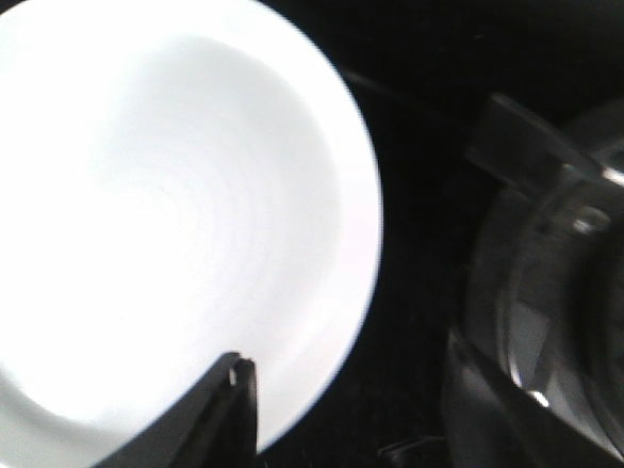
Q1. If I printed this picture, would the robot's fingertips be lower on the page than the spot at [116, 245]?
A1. Yes.

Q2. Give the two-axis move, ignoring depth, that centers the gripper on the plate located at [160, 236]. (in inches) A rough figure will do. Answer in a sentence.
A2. The in-plane displacement between the gripper axis and the plate located at [160, 236] amounts to 3 in left and 0 in up.

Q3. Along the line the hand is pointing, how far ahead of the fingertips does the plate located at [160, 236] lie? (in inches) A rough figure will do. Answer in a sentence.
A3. Looking down the gripper's axis, the fingertips are behind the plate located at [160, 236] by 4 in.

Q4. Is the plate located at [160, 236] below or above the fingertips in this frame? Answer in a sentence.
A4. In the frame, the plate located at [160, 236] is above the fingertips.

